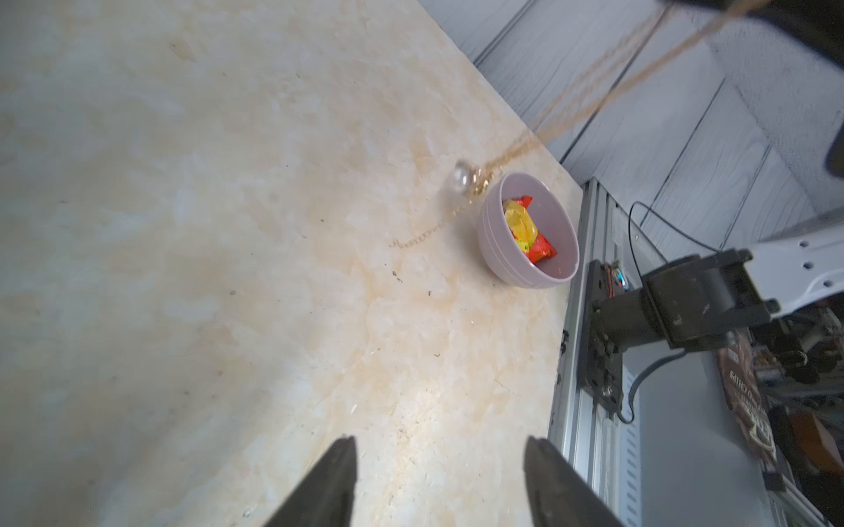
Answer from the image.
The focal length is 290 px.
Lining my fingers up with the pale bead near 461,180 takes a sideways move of 3 cm right.
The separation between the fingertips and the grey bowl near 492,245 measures 20 cm.
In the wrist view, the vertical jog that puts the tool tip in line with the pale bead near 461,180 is 3 cm up.
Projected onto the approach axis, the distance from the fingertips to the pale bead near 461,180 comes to 29 cm.
